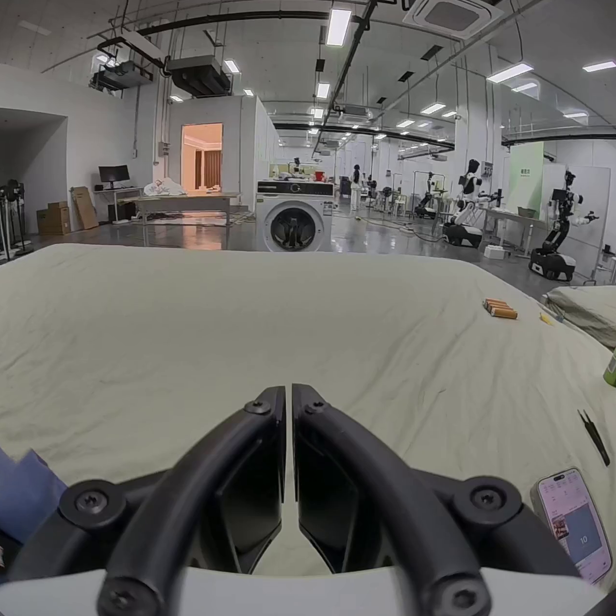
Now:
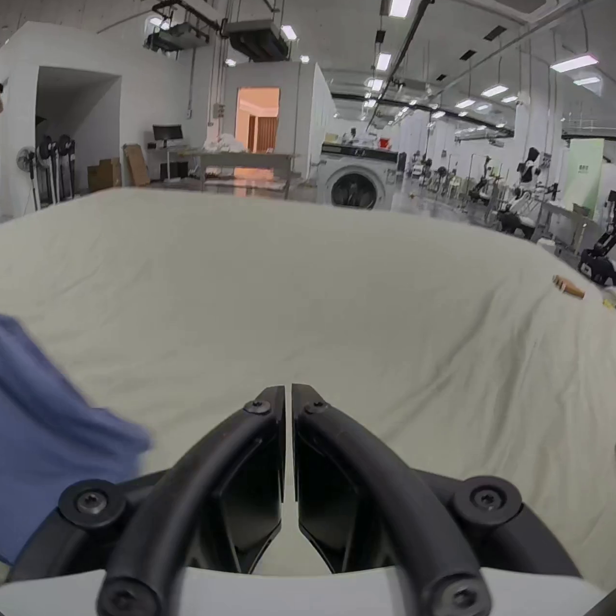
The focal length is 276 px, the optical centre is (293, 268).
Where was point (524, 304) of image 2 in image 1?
[440, 344]
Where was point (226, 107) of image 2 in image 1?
[171, 145]
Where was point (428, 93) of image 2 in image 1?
[369, 117]
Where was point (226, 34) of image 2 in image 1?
[169, 71]
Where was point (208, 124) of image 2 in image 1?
[153, 163]
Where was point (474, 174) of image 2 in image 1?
[418, 191]
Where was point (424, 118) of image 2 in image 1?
[367, 141]
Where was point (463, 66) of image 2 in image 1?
[402, 87]
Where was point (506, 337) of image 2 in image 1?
[408, 389]
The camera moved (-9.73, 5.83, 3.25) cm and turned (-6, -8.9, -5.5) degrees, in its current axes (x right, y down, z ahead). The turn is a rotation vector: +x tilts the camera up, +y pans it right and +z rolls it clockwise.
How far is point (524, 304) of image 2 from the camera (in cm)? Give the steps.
Match in image 1: (440, 344)
Lens distortion: too large to triangulate
Depth ≈ 39.5 cm
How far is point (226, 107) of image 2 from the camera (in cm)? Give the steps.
Match in image 1: (171, 145)
Lens distortion: too large to triangulate
Depth ≈ 641.2 cm
